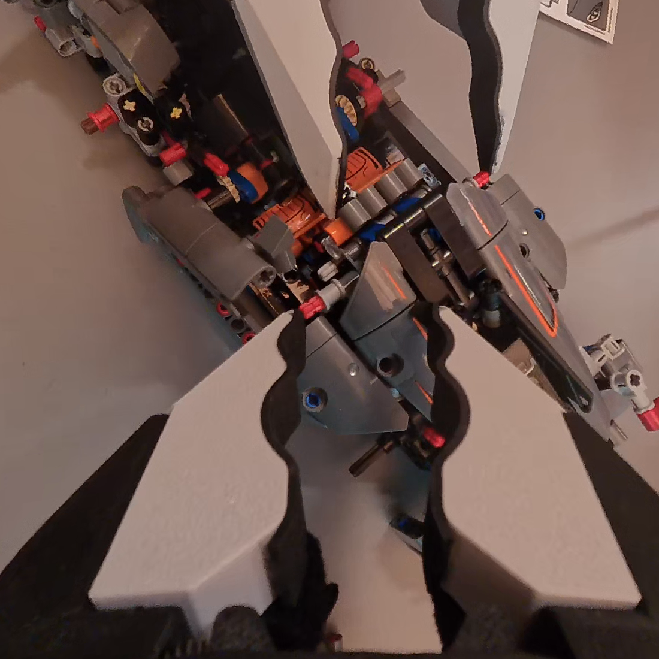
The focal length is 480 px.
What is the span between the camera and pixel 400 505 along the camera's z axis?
19.6cm

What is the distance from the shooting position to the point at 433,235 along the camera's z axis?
155 millimetres

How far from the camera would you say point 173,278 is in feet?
0.655

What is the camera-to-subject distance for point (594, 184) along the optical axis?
23.9 centimetres

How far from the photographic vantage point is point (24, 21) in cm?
20.9

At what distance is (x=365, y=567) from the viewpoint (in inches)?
7.45

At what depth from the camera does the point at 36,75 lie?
0.675 feet

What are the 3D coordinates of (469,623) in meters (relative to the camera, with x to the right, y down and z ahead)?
(0.018, 0.036, 0.055)

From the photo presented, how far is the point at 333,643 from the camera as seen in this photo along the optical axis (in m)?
0.176

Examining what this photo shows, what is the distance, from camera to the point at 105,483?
79 millimetres
